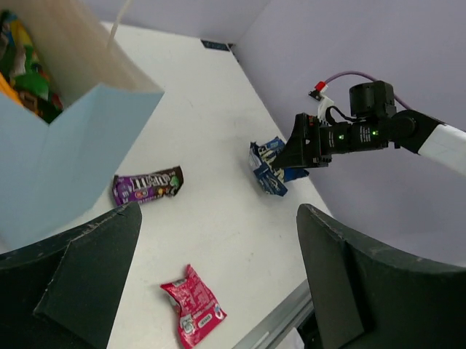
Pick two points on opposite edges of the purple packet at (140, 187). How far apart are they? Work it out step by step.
True span: about 12.4 cm
Endpoints: (112, 192), (183, 181)
Span in pixels = sqrt((183 - 112)^2 + (192 - 181)^2) = 72 px
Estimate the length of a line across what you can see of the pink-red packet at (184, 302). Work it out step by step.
True span: about 10.1 cm
Endpoints: (169, 282), (208, 334)
Span in pixels = sqrt((208 - 169)^2 + (334 - 282)^2) = 65 px
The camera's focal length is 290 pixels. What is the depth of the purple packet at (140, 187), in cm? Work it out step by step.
Depth = focal length * true span / span in pixels = 290 * 12.4 / 72 = 49.9 cm
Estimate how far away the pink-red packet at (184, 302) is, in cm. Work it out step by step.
Depth = focal length * true span / span in pixels = 290 * 10.1 / 65 = 45.1 cm
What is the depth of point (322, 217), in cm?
11.6
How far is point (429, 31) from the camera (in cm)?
61.2
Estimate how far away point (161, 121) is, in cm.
58.8
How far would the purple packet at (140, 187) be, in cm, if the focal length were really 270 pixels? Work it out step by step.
Depth = focal length * true span / span in pixels = 270 * 12.4 / 72 = 46.5 cm
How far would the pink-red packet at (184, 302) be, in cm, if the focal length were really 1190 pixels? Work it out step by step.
Depth = focal length * true span / span in pixels = 1190 * 10.1 / 65 = 184.9 cm
